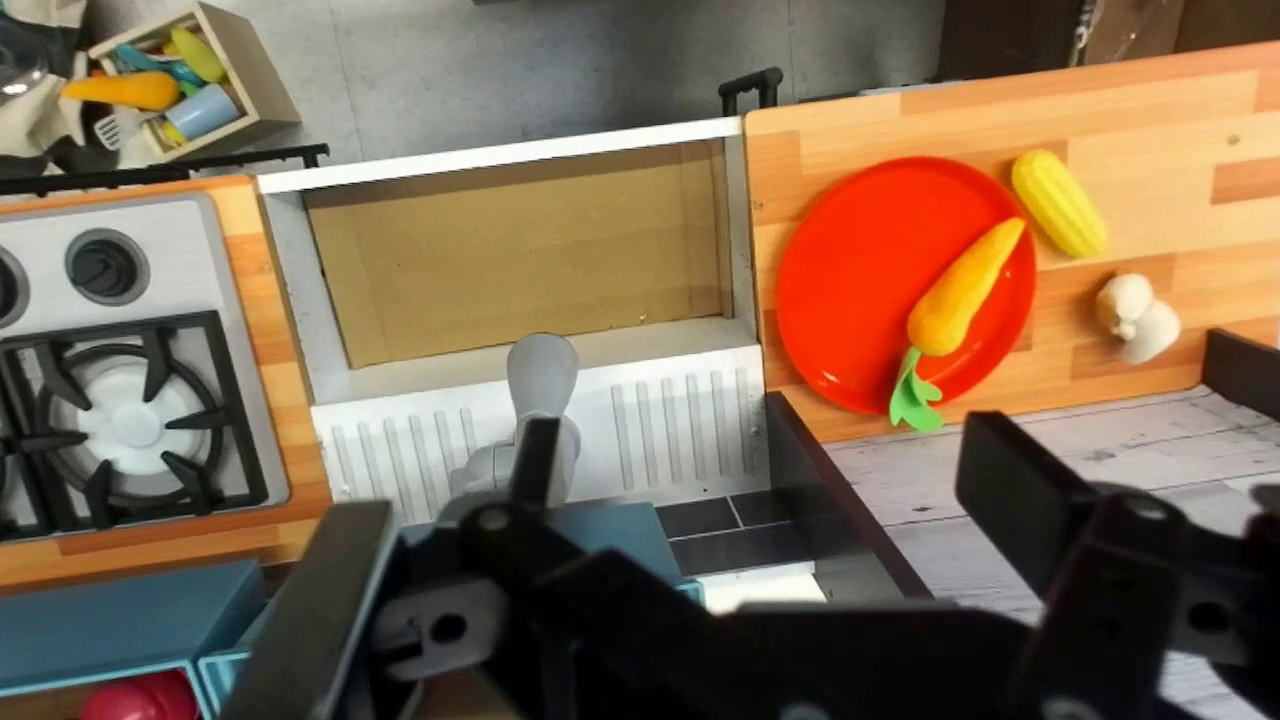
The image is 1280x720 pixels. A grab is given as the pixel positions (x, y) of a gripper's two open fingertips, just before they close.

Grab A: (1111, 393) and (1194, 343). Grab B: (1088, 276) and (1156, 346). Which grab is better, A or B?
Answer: B

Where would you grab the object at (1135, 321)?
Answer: [[1088, 335], [1164, 287]]

